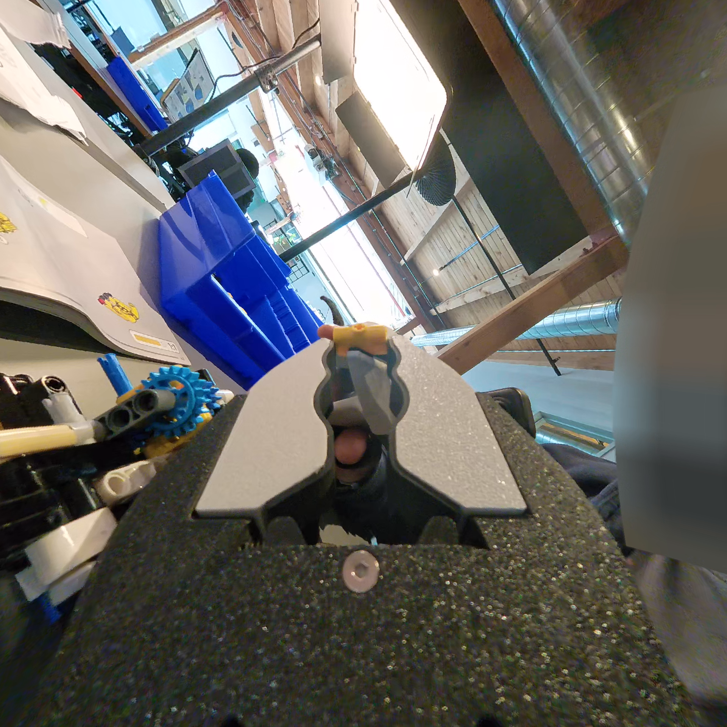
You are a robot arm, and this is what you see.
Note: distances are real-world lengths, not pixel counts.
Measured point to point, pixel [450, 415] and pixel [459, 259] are 5.2 meters apart.
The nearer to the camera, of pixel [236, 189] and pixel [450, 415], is pixel [450, 415].
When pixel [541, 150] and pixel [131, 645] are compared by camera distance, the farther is pixel [541, 150].
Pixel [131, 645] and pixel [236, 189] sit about 2.0 meters from each other.
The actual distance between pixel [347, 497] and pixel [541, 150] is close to 2.7 meters.
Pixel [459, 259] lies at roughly 4.8 meters from the camera.
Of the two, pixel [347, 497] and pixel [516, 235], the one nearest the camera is pixel [347, 497].
